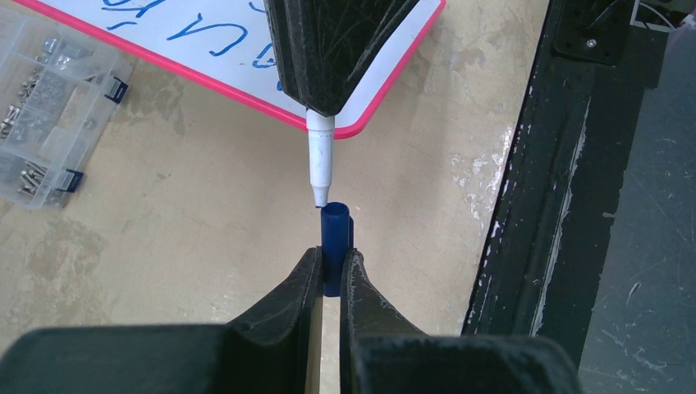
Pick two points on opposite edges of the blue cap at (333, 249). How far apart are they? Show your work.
Real span ≈ 1.2 cm
Edge pixels: (322, 249), (351, 249)
Span in pixels = 351 - 322 = 29 px
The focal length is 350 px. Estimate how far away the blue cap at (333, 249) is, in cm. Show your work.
Depth = focal length * real span / span in pixels = 350 * 1.2 / 29 = 14.5 cm
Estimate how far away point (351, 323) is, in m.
0.08
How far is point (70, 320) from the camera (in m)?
0.39
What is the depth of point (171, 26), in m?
0.26
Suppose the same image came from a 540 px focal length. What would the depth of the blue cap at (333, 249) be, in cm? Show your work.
Depth = focal length * real span / span in pixels = 540 * 1.2 / 29 = 22.3 cm
